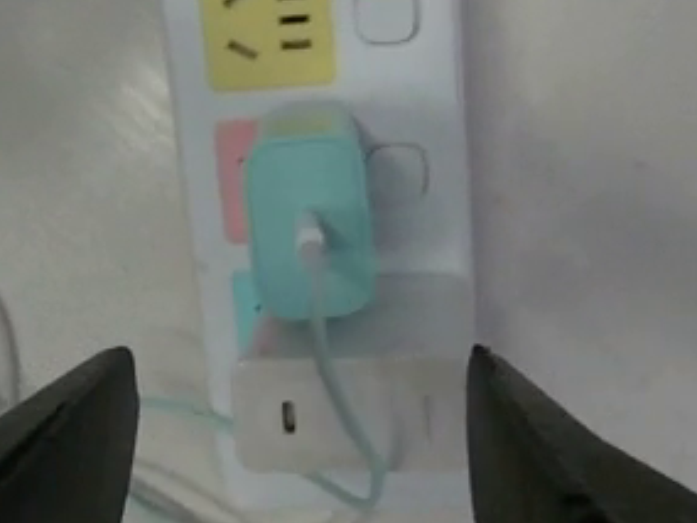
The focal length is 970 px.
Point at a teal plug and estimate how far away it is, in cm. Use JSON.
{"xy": [308, 158], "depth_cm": 21.2}
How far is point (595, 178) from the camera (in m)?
0.280
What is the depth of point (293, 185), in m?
0.214
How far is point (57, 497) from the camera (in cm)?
10.9
